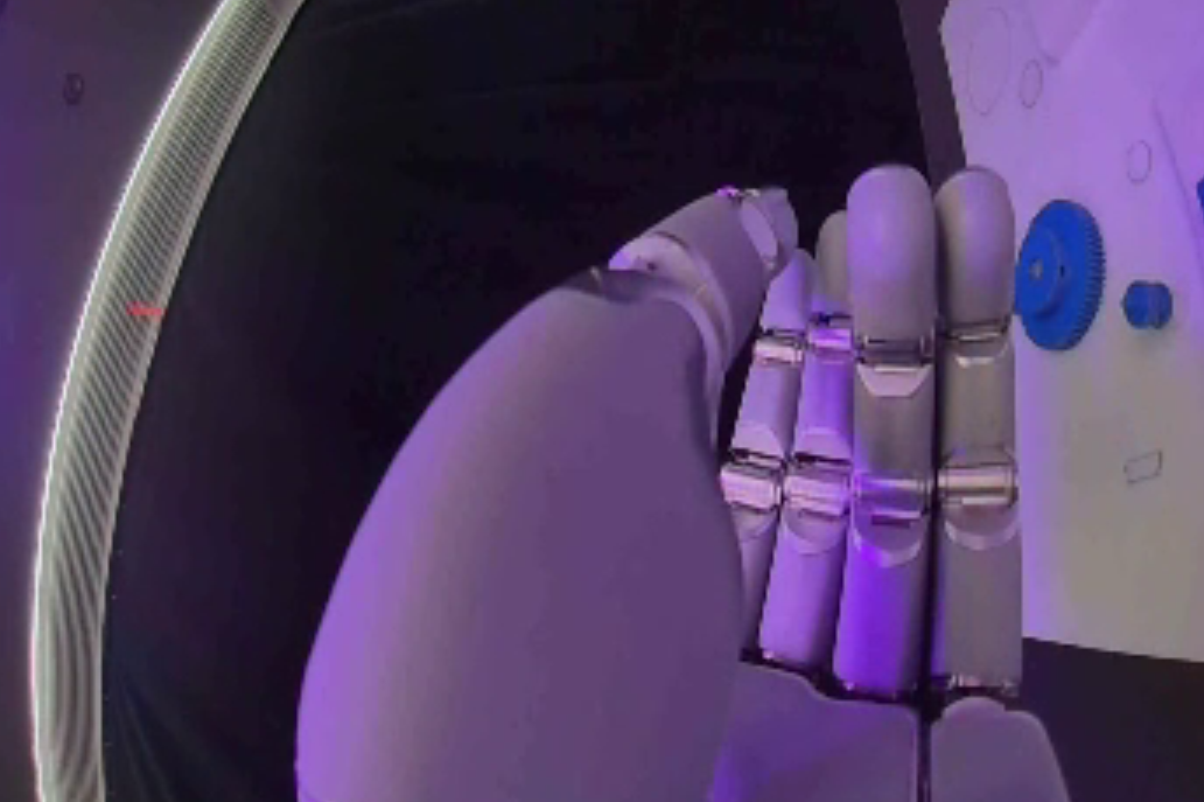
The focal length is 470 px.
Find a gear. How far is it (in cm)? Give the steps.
Pixel: (1058, 278)
Edge pixels: (1060, 201), (1060, 351)
Apparent span = 351 − 201 = 150 px
True span ≈ 5.8 cm
Depth = focal length × true span ÷ apparent span = 470 × 5.8 ÷ 150 = 18.2 cm
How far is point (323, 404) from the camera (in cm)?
75.5
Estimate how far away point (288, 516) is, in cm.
72.3
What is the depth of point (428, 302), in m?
0.761
